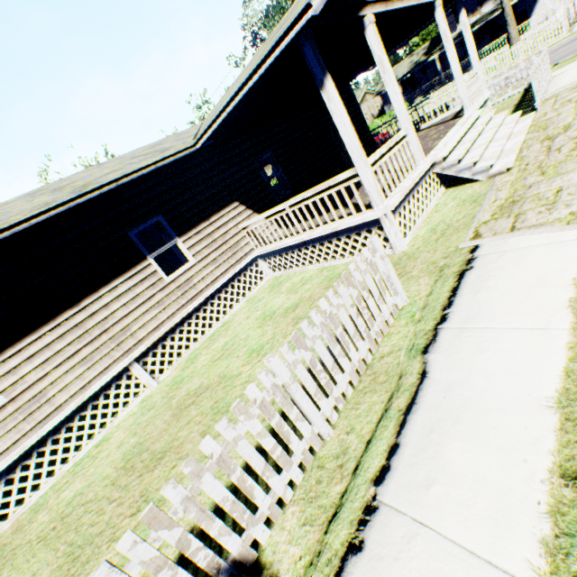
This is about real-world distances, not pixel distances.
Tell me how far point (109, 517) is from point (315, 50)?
325 inches

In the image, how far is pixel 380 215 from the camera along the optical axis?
607 centimetres

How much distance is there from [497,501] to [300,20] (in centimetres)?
613

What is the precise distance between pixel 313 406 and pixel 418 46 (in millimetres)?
69767

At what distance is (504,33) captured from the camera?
34.1m

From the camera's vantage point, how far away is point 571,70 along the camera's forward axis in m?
11.3

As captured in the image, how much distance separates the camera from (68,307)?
654cm

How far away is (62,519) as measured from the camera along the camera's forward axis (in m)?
4.92

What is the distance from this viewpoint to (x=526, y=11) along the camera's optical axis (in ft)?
105

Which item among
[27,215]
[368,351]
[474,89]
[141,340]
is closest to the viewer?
[368,351]

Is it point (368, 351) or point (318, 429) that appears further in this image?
point (368, 351)

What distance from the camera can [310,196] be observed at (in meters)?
11.8

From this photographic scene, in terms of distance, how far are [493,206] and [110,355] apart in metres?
9.15

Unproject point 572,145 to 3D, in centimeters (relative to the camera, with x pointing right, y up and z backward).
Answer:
(604, 305, -615)

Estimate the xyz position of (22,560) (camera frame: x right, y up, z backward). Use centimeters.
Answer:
(-423, -433, -459)

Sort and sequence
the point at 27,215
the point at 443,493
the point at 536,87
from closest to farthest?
the point at 443,493
the point at 27,215
the point at 536,87

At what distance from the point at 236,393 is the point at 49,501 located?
4393 millimetres

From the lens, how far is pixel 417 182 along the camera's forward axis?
726 cm

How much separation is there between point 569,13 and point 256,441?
41438 millimetres

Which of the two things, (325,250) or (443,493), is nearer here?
(443,493)

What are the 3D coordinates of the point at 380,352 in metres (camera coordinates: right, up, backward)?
(1.32, -0.93, -4.15)

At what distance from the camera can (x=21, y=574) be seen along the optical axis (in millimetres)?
4332

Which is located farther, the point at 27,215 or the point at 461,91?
the point at 461,91
